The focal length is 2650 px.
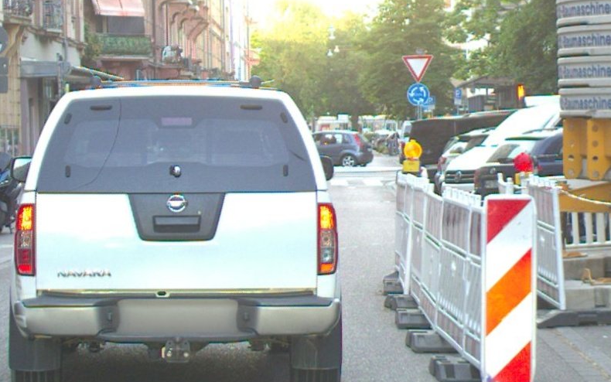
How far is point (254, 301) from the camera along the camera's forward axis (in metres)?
13.9

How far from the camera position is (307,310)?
13.8 m

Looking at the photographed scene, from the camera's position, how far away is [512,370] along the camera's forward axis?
46.8 ft

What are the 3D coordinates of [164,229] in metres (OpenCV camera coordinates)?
(-0.74, 0.20, 13.81)

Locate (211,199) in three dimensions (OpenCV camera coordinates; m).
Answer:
(-0.49, 0.05, 13.84)

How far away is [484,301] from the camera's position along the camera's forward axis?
1706 centimetres

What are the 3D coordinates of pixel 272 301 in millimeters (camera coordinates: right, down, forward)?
(-175, 579, 13943)

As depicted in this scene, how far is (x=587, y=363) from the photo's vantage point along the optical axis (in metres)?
17.7

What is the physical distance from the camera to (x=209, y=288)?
13.9m

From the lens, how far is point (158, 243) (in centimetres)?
1376

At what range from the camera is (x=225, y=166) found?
50.2ft

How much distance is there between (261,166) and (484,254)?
6.51 feet

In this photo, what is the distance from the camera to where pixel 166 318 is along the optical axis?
45.4 feet
